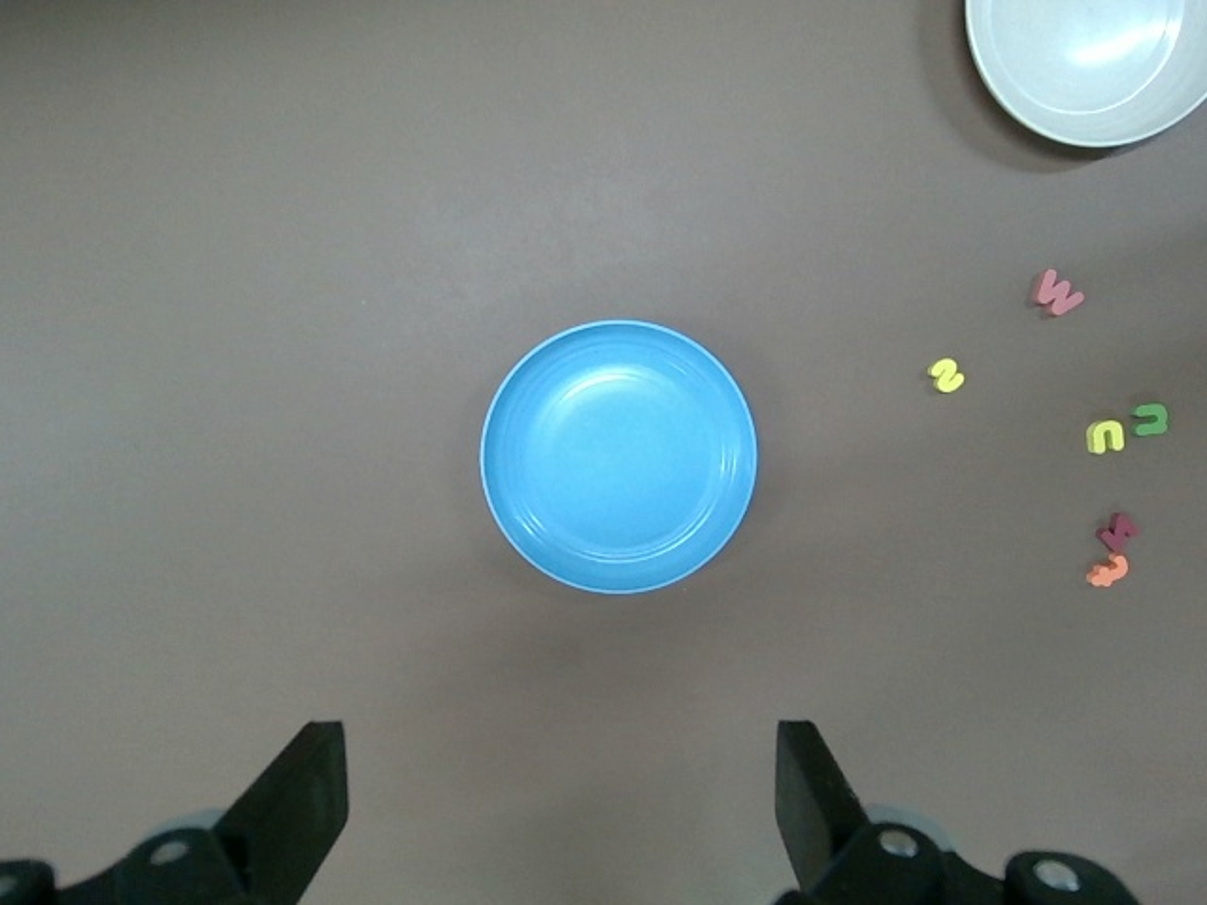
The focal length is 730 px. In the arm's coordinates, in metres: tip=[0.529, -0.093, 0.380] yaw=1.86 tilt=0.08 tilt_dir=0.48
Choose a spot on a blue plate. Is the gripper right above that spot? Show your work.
Blue plate: at (621, 457)
Going straight down, the gripper lands at: (587, 460)
Error right in the picture ≈ 0.025 m
Error up in the picture ≈ 0.002 m
Picture right, in the arm's axes = (cos(yaw), sin(yaw)) = (cos(1.86), sin(1.86)) = (-0.285, 0.958)
Picture up, in the arm's axes = (-sin(yaw), cos(yaw)) = (-0.958, -0.285)
Move = error right × picture right + error up × picture up = 0.025 × (-0.285, 0.958) + 0.002 × (-0.958, -0.285) = (-0.009, 0.023) m
Goal = tip + move = (0.529, -0.093) + (-0.009, 0.023) = (0.520, -0.070) m
Length of the move = √((-0.009)² + 0.023²) = 0.025 m
Lined up (within 0.02 m)? 0.025 ≥ 0.02, so no
